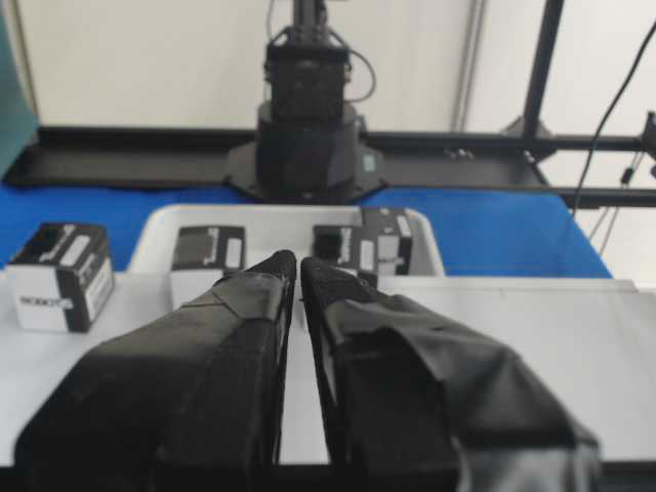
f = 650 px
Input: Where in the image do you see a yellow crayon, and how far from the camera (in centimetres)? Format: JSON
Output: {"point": null, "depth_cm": null}
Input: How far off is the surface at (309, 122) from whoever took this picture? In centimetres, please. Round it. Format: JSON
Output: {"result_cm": 75}
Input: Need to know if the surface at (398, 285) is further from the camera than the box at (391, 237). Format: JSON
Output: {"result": false}
